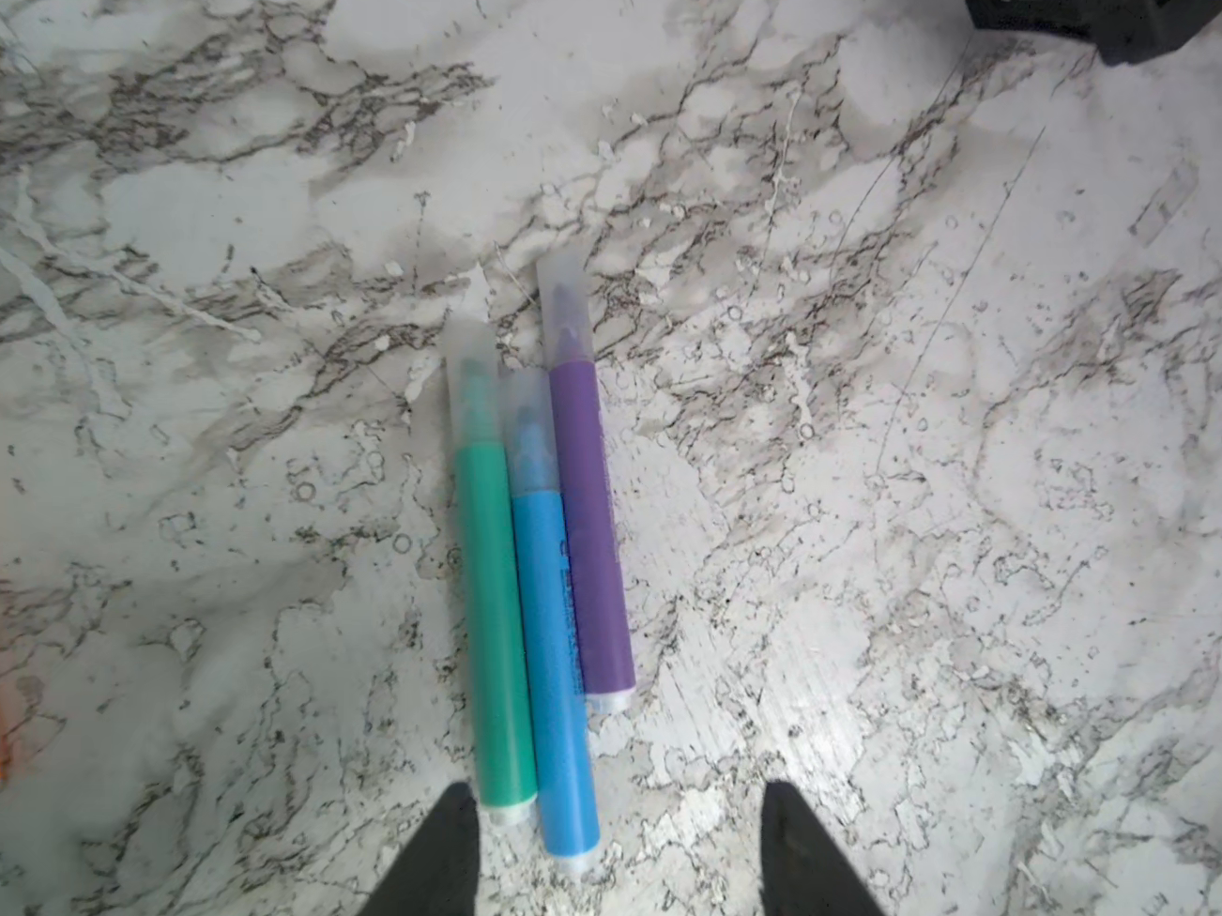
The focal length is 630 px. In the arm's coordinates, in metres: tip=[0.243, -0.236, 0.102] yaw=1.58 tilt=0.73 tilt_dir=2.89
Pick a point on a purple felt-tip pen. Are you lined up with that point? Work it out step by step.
Purple felt-tip pen: pixel (607, 668)
Where the gripper would land if it went straight down: (546, 720)
Gap right in the image ≈ 0.017 m
Gap up in the image ≈ 0.013 m
Image right, in the arm's axes = (cos(yaw), sin(yaw)) = (cos(1.58), sin(1.58)) = (-0.009, 1.000)
Image up, in the arm's axes = (-sin(yaw), cos(yaw)) = (-1.000, -0.009)
Move = gap right × image right + gap up × image up = 0.017 × (-0.009, 1.000) + 0.013 × (-1.000, -0.009) = (-0.013, 0.017) m
Goal = tip + move = (0.243, -0.236) + (-0.013, 0.017) = (0.230, -0.219) m
Distance to move = √((-0.013)² + 0.017²) = 0.021 m
Lined up (within 0.02 m)? 0.021 ≥ 0.02, so no
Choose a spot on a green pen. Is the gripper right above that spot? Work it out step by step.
Green pen: pixel (470, 347)
Where the gripper would land if it went straight down: (546, 720)
Gap right in the image ≈ -0.025 m
Gap up in the image ≈ 0.104 m
Image right, in the arm's axes = (cos(yaw), sin(yaw)) = (cos(1.58), sin(1.58)) = (-0.009, 1.000)
Image up, in the arm's axes = (-sin(yaw), cos(yaw)) = (-1.000, -0.009)
Move = gap right × image right + gap up × image up = -0.025 × (-0.009, 1.000) + 0.104 × (-1.000, -0.009) = (-0.104, -0.026) m
Goal = tip + move = (0.243, -0.236) + (-0.104, -0.026) = (0.139, -0.262) m
Distance to move = √((-0.104)² + (-0.026)²) = 0.107 m
Lined up (within 0.02 m)? 0.107 ≥ 0.02, so no
